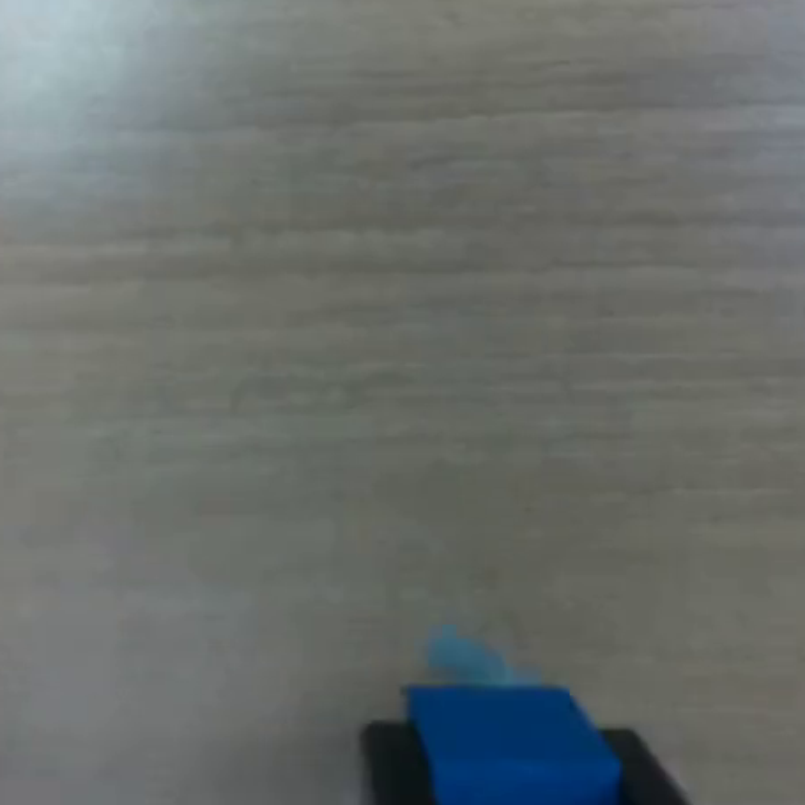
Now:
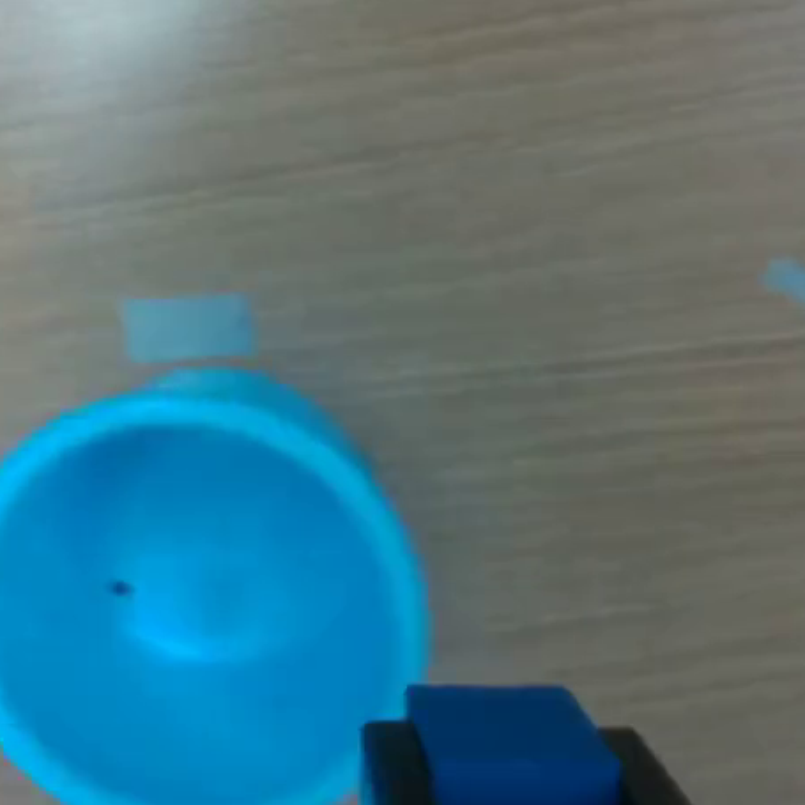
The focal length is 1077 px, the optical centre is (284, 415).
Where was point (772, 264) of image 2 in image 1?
[434, 638]
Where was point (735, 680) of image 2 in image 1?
out of view
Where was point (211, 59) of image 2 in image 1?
out of view
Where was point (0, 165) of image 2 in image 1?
out of view
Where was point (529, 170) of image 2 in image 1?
[83, 458]
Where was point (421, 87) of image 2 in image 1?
out of view
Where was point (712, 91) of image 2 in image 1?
[353, 377]
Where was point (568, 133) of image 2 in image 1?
[142, 411]
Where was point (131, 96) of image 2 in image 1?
out of view
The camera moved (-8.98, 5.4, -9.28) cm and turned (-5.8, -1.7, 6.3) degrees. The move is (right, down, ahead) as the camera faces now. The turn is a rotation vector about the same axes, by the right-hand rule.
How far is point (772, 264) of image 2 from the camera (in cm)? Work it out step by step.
Match in image 1: (434, 638)
Lens distortion: small
With the camera's turn undone = (434, 638) rotated by (5.8, 1.7, -6.3) degrees = (482, 508)
Disparity in x = 482 - 772 = -290 px
Pixels from centre = 482 - 284 = 198 px
Depth = (focal length * move right - pixels from centre * move ahead) / disparity = (1077 * (-8.98) - 198 * (-9.28)) / (-290) = (-9671.46 - (-1837.44)) / (-290) = -7834.02 / (-290) = 27.0 cm
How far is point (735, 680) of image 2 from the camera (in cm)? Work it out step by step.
Match in image 1: out of view, so can't triangulate
Estimated depth ≈ 30.2 cm
